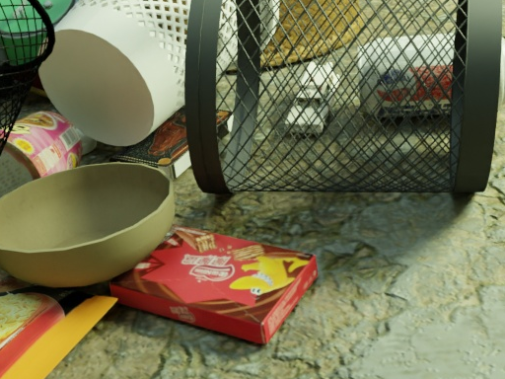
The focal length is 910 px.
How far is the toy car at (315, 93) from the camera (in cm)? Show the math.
Edge pixels: (328, 61), (300, 135)
Real size ≈ 8.1 cm
Apparent size = sqrt((328 - 300)^2 + (135 - 61)^2) = 79 px
Distance from the camera = focal length * real size / apparent size = 910 * 8.1 / 79 = 93.3 cm
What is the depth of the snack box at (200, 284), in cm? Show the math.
Edge pixels: (110, 281), (284, 321)
Real size ≈ 13.4 cm
Apparent size = sqrt((284 - 110)^2 + (321 - 281)^2) = 179 px
Distance from the camera = focal length * real size / apparent size = 910 * 13.4 / 179 = 68.1 cm
